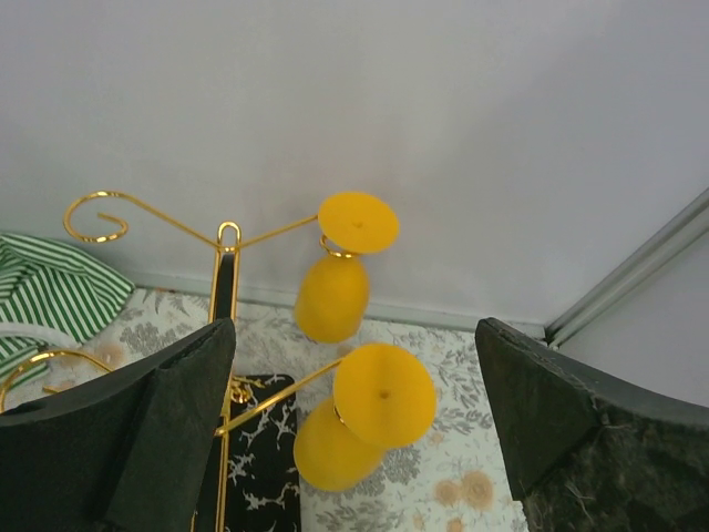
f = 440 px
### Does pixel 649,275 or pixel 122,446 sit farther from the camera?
Pixel 649,275.

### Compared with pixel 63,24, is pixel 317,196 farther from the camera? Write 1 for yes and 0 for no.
1

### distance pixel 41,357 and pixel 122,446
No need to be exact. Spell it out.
Fifty-six centimetres.

